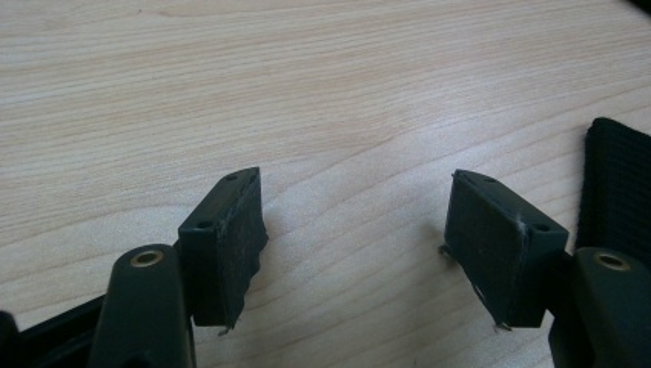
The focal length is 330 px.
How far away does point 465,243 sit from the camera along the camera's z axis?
0.282 feet

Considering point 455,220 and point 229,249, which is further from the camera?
point 455,220

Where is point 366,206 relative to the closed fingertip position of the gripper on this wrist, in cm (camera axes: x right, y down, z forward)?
(0.4, 0.0, -0.1)

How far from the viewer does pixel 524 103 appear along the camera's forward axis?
0.132 metres

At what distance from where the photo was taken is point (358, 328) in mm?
95

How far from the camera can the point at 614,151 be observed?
0.115 metres

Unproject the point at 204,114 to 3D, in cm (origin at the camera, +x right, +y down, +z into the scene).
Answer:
(-4.7, -2.7, 13.0)

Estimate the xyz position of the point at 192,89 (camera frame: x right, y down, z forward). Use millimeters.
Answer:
(-54, -39, 135)

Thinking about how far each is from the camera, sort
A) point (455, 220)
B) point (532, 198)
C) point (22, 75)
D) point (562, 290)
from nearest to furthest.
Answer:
1. point (562, 290)
2. point (455, 220)
3. point (532, 198)
4. point (22, 75)

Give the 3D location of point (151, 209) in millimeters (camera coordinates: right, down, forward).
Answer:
(-59, 8, 112)

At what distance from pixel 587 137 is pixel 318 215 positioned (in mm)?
106

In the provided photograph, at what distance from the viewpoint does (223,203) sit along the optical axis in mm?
71

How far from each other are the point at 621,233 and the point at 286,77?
0.127 meters

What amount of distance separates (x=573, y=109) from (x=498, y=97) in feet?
0.097

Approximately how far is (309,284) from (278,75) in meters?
0.086

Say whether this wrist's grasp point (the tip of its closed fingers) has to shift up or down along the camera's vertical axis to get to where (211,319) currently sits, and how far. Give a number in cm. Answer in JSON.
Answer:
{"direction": "down", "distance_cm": 2.0}

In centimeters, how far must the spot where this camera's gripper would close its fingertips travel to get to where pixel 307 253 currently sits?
2.3

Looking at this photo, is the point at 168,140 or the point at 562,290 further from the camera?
the point at 168,140

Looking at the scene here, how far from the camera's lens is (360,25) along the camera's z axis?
0.499 feet

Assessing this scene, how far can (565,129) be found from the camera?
127 mm

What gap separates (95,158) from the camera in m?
0.121

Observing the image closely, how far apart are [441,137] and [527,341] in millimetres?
71

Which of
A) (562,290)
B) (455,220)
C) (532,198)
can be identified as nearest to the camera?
(562,290)

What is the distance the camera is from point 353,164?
0.119 meters

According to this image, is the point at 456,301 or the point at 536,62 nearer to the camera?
the point at 456,301

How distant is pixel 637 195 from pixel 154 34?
0.649ft

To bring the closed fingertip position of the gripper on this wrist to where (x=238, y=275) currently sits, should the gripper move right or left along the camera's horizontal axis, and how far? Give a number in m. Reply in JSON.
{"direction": "left", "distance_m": 0.028}
